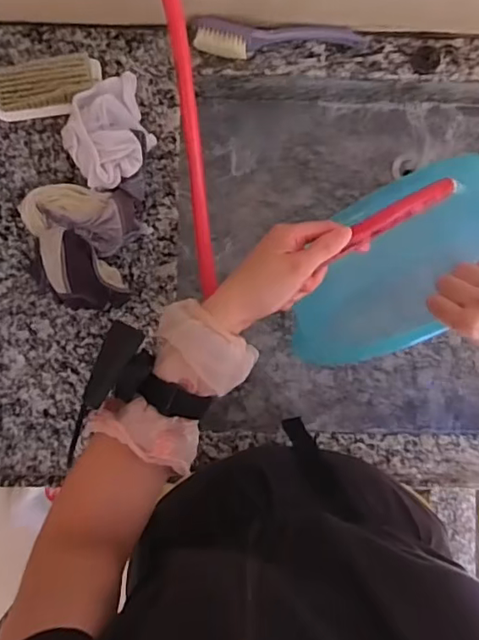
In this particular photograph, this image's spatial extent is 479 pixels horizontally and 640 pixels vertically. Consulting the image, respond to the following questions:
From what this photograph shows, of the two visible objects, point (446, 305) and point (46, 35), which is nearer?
point (446, 305)

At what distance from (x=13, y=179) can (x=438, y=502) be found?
1185 mm

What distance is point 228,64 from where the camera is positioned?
0.723m

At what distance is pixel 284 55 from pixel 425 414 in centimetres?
58.0

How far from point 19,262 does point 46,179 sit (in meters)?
0.113

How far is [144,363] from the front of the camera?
451mm

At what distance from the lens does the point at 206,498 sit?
57.7 centimetres

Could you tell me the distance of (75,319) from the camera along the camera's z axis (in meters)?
0.708

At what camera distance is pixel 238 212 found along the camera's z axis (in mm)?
880

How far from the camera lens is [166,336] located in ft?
1.481

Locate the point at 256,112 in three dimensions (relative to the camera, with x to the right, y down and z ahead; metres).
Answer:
(0.028, -0.329, 0.873)

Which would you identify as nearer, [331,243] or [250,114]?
[331,243]

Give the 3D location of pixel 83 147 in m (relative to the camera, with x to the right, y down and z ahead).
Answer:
(-0.185, -0.205, 0.654)

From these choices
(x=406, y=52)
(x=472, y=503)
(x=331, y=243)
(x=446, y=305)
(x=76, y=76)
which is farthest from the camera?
(x=472, y=503)

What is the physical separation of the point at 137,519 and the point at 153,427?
0.078 meters

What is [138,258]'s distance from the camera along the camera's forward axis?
0.713 metres

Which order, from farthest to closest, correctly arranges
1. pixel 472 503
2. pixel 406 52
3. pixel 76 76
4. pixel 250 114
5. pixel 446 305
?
pixel 472 503, pixel 250 114, pixel 406 52, pixel 76 76, pixel 446 305

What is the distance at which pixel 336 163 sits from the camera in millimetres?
915

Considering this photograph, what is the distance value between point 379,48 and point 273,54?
0.140 m

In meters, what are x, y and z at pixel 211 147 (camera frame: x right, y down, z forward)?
(-0.044, -0.274, 0.874)

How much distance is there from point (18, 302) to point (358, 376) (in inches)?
20.53

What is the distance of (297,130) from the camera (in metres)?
0.877

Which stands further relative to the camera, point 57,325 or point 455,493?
point 455,493
